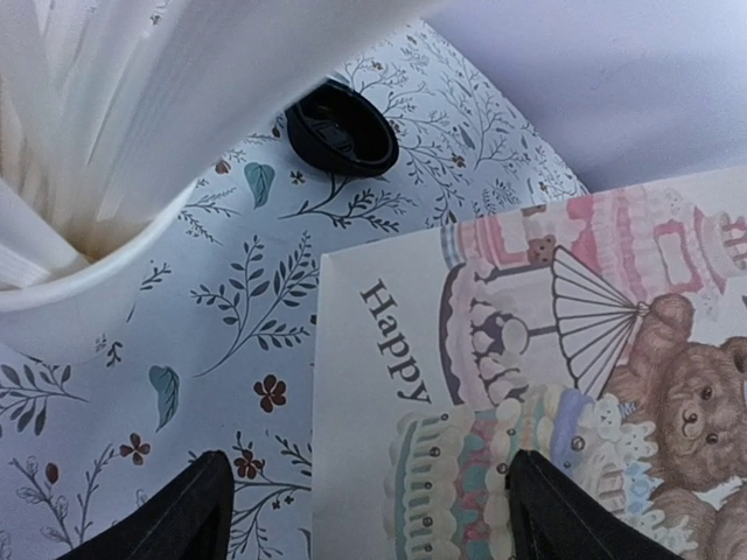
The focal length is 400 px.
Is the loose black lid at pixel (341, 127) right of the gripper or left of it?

left

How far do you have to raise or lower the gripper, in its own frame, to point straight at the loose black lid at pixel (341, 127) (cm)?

up by 6.5 centimetres

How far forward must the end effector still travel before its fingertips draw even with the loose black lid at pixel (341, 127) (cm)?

23.7 centimetres

